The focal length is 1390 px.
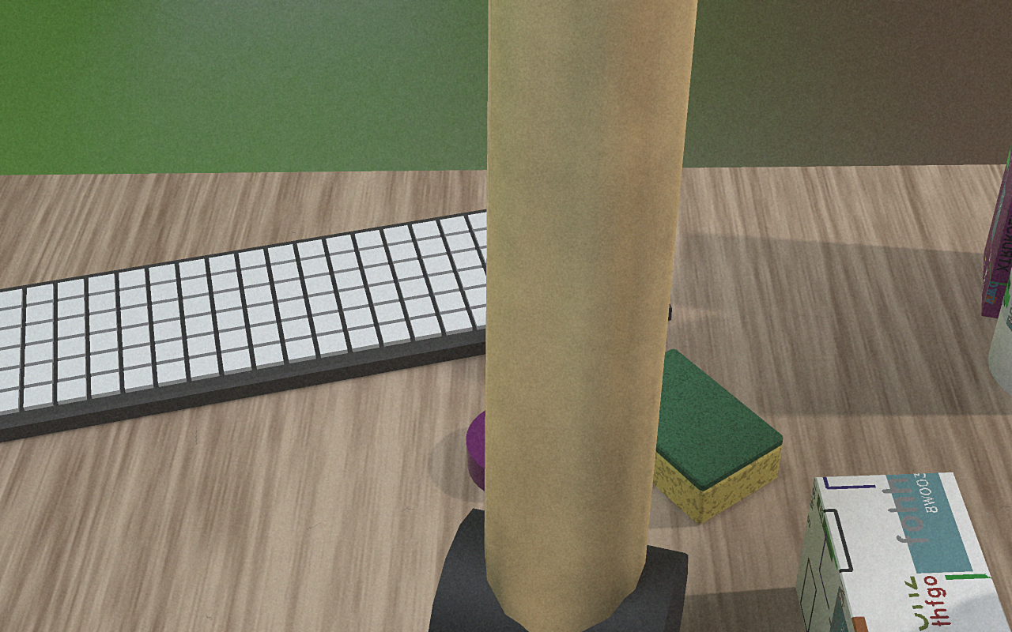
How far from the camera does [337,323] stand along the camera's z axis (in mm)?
845

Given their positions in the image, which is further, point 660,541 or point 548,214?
point 660,541

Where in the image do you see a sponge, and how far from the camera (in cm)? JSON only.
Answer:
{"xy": [709, 443], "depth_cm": 73.9}

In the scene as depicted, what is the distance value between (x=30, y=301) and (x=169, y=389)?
12.8 cm

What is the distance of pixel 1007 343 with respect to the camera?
796 mm

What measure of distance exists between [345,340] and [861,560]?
0.35m

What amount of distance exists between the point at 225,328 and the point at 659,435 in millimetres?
277

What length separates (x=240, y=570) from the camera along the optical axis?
0.72 m

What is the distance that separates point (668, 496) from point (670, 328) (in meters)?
0.14

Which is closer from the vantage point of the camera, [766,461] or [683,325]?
[766,461]

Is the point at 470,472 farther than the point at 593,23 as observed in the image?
Yes

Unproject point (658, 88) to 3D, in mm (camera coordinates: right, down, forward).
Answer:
(46, -69, 419)

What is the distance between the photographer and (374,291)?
867mm

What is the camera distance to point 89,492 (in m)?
0.77

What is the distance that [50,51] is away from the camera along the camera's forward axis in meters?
2.49

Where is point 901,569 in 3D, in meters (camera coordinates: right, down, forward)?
(0.173, 0.111, 0.610)

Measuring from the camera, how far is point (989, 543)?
72.4 cm

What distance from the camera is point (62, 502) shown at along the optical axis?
0.76 meters
